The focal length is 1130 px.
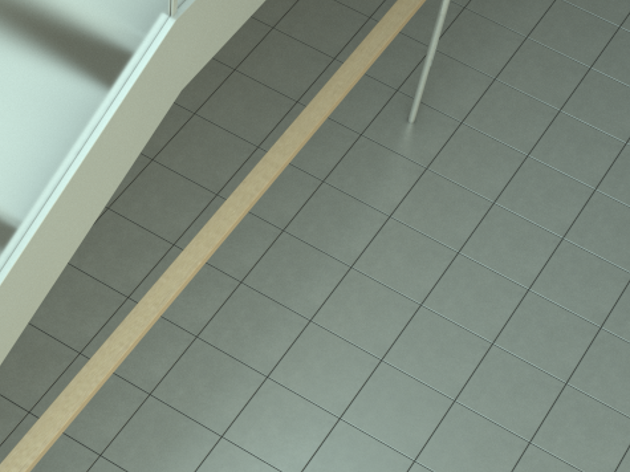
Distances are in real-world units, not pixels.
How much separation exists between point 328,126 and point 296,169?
0.95 ft

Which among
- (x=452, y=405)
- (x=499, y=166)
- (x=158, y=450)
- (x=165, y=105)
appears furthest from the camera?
(x=499, y=166)

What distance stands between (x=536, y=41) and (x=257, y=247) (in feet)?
5.91

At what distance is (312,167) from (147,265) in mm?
875

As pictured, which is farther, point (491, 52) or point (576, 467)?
point (491, 52)

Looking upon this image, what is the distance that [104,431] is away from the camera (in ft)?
13.4

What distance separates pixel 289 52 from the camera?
5499 millimetres

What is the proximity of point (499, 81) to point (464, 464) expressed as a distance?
6.56ft

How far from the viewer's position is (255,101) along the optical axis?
5.28m

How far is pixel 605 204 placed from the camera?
5.14 meters

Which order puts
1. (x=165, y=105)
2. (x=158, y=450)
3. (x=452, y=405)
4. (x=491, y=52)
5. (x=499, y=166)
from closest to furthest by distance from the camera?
(x=165, y=105) → (x=158, y=450) → (x=452, y=405) → (x=499, y=166) → (x=491, y=52)

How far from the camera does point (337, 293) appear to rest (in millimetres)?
4650

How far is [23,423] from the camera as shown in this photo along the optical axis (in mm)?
4066

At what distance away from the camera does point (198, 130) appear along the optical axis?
5.12 meters

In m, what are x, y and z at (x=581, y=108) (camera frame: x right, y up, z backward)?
(1.16, 0.52, -5.50)

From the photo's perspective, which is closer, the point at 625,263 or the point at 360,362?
the point at 360,362

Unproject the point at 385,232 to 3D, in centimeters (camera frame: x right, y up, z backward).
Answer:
(28, 0, -489)

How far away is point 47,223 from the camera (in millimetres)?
2817

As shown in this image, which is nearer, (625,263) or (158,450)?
(158,450)

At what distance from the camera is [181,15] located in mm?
3021

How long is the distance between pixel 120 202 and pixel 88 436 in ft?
3.69

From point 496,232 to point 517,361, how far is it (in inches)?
25.1

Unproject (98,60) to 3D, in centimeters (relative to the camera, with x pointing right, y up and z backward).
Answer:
(-50, 39, -277)
